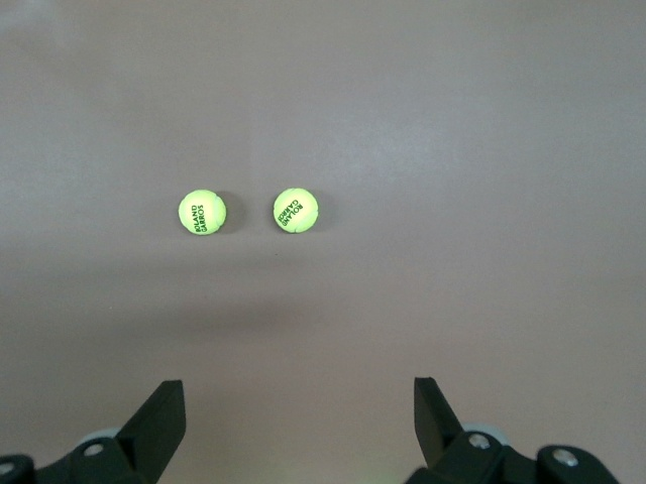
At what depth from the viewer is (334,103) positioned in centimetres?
61.3

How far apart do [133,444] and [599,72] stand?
773 mm

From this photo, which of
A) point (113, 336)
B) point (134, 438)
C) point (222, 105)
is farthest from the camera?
point (113, 336)

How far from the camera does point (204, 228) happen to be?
0.579m

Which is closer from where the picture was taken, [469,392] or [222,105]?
[222,105]

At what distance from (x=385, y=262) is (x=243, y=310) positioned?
249 mm

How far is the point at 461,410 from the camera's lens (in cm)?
68.6

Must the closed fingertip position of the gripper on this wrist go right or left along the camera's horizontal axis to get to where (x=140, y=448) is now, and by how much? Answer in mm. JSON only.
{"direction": "left", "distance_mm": 45}

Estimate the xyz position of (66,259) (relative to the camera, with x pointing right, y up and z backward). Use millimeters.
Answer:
(-429, -27, -641)

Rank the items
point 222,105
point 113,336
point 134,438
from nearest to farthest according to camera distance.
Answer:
point 134,438
point 222,105
point 113,336

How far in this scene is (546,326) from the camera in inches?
26.26

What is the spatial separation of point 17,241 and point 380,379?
2.125ft

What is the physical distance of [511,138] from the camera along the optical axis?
624 mm

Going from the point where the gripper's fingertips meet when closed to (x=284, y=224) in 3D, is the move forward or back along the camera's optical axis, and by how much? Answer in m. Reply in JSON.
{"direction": "forward", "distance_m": 0.423}

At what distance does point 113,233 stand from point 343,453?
21.62 inches

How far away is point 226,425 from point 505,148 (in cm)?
66.5

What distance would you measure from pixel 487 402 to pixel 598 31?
24.94 inches

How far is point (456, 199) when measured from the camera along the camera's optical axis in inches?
25.04

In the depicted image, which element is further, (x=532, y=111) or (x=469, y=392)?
(x=469, y=392)

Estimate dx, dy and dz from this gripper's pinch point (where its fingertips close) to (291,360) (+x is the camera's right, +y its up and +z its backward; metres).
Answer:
(-0.048, -0.141, -0.506)

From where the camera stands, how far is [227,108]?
612 mm

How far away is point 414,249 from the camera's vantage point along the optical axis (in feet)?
2.121

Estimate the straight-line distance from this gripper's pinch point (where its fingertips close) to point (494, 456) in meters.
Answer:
0.084

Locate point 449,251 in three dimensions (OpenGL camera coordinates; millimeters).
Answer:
(206, -13, -648)

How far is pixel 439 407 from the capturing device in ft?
0.406

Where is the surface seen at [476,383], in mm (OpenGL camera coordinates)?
(265, -246, -680)
